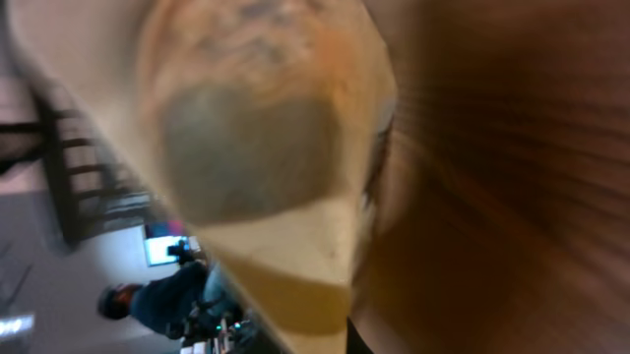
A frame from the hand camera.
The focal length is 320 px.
Operator: How far does the surface at (521, 131) lie from the point of view of this shot? Answer in cm.
Robot: Around 11.6 centimetres.
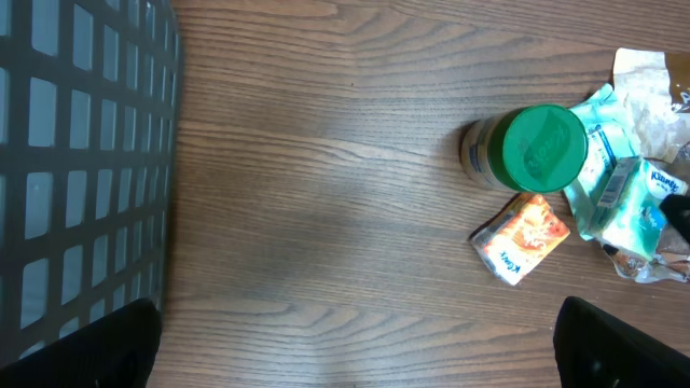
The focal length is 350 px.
Operator: How far does the surface at (253, 258) lie from the point of view of this shot? Answer in cm.
Robot: Around 33.5 centimetres.
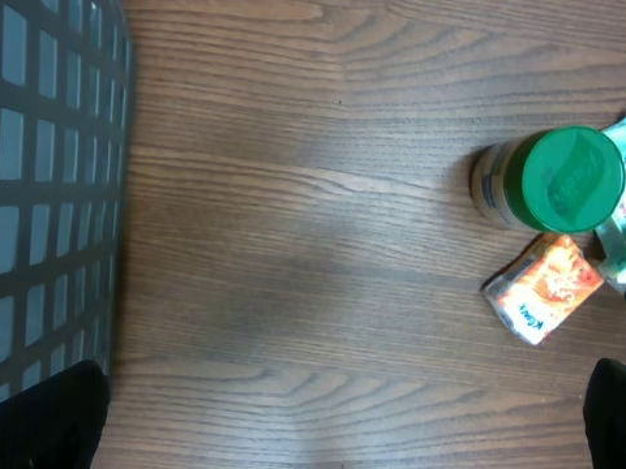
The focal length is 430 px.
Operator: How far does the surface at (89, 272) lie from the point of view of this shot? Answer in cm.
Robot: Around 26.1 centimetres.
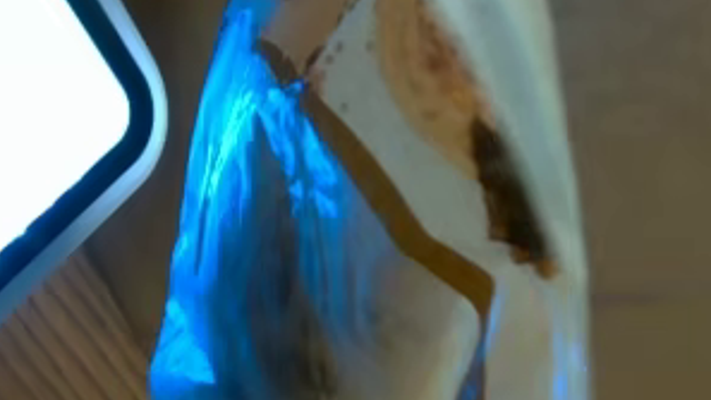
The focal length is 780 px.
Operator: How far does the surface at (695, 286) lie from the point of view of this shot? Answer in cm.
Robot: Around 22.9 centimetres.
